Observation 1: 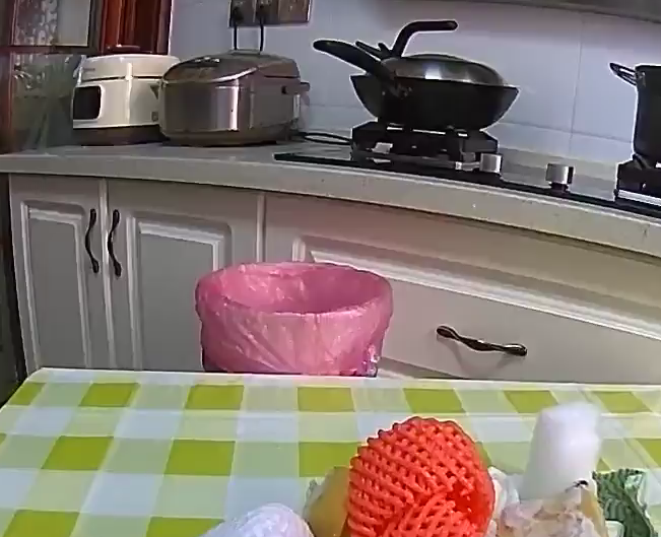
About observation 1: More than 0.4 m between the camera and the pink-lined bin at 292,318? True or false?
true
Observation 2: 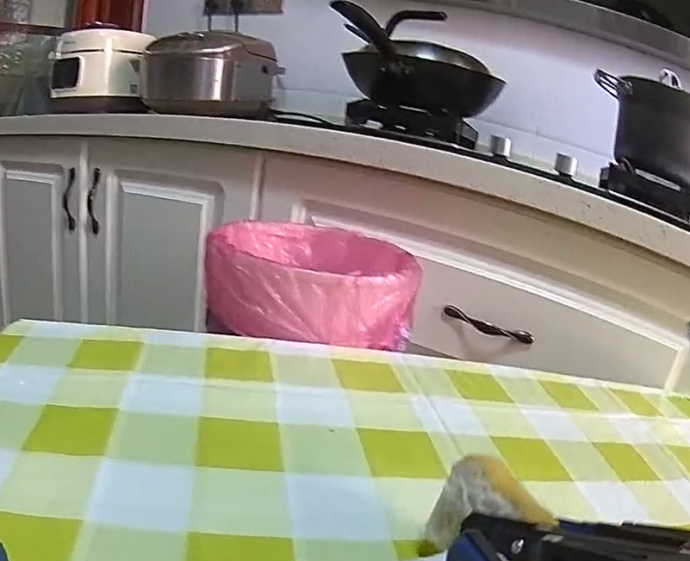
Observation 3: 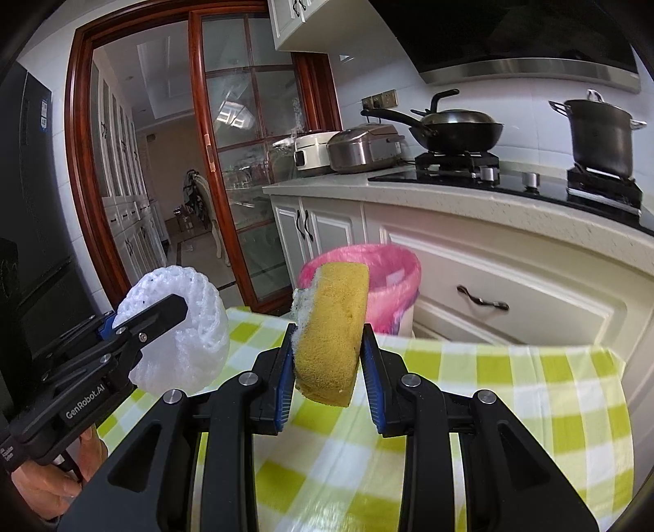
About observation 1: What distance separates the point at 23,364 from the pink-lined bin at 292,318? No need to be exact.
1.2 m
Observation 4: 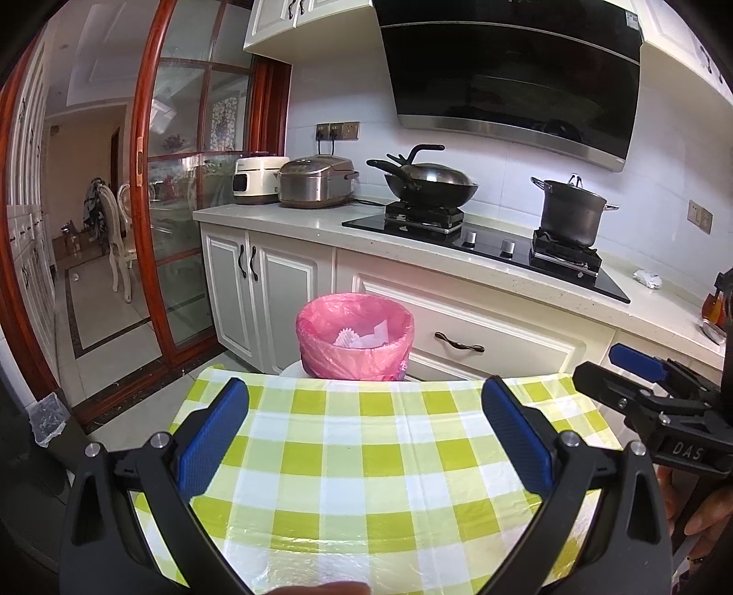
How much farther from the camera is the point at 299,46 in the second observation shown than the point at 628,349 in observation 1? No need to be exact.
0.6 m
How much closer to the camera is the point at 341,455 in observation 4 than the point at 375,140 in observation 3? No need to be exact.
0.6 m
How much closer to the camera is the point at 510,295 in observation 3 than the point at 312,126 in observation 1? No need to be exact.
1.2 m
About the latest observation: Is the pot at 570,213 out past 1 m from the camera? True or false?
false
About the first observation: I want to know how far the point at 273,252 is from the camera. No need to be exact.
1.0 m
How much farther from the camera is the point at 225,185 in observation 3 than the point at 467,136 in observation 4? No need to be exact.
0.3 m
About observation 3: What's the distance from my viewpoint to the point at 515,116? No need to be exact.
0.6 m
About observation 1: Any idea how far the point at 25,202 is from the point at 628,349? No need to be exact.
1.3 m
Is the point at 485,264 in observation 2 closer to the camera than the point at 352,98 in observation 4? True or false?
true
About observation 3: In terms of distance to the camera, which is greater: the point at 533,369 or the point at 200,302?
the point at 533,369
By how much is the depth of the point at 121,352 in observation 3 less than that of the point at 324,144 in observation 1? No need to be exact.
1.3 m
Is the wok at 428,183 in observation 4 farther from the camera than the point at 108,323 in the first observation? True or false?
false
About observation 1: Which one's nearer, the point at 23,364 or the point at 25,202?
the point at 25,202
